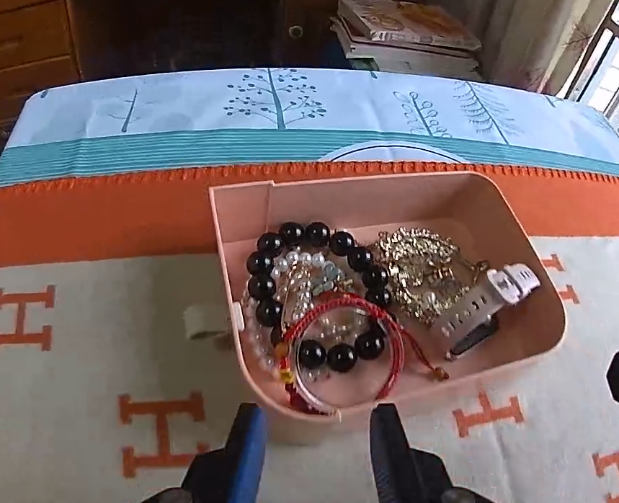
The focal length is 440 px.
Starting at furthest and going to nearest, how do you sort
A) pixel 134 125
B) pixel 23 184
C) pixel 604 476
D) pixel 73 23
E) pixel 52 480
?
pixel 73 23 → pixel 134 125 → pixel 23 184 → pixel 604 476 → pixel 52 480

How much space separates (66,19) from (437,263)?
1.01m

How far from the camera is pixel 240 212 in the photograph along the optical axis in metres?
0.25

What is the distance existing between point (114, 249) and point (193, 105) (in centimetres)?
15.9

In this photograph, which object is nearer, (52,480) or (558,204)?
(52,480)

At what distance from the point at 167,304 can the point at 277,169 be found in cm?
12.7

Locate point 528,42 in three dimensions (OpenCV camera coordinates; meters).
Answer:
(0.363, -0.362, 0.622)

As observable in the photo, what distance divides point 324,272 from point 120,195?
15.2 cm

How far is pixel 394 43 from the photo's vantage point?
2.394ft

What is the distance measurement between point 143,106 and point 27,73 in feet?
2.79

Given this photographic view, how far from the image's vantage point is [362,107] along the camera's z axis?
38.0cm

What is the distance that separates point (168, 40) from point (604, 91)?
3.546ft

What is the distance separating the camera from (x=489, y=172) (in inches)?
13.61

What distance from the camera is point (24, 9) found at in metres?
0.75

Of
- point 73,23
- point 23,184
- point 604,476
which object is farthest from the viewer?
point 73,23

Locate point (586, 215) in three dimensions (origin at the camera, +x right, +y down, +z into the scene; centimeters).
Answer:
(24.3, -3.7, 33.6)

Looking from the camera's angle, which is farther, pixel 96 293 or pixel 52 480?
pixel 96 293

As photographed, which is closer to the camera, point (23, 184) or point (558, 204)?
point (23, 184)

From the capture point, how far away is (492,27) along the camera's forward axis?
0.76m

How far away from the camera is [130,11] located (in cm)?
94.0

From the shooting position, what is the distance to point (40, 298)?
233 millimetres

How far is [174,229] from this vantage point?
0.897ft

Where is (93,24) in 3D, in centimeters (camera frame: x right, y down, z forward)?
(-53.8, -58.1, 91.0)
